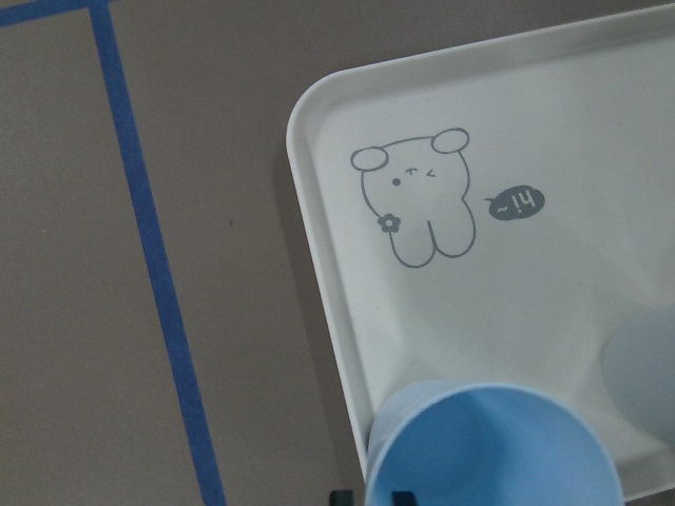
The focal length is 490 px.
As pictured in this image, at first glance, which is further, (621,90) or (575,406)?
(621,90)

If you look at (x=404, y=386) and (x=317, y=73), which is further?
(x=317, y=73)

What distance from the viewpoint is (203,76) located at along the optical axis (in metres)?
0.245

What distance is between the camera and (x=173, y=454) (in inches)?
8.71

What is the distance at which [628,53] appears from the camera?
253 mm

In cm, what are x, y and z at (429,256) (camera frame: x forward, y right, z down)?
(23.5, 4.4, 0.0)

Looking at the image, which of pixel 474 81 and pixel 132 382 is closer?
pixel 132 382

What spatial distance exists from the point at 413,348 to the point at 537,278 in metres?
0.069

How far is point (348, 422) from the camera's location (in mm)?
226

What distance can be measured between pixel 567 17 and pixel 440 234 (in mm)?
137

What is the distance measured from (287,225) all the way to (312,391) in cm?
7.9

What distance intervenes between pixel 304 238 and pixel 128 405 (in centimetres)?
11.1

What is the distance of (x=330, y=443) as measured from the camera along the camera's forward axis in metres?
0.225

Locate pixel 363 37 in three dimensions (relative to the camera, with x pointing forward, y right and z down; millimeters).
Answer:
(251, 13, -112)

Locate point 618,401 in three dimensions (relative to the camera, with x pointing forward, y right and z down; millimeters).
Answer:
(230, 132, 69)

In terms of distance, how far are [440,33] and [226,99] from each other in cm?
11.5

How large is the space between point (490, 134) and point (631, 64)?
8.5cm

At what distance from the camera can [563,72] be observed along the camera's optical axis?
0.251 meters

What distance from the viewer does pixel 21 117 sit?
23.8 centimetres

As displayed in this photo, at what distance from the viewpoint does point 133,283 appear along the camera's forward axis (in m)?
0.230

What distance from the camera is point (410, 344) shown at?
0.754ft
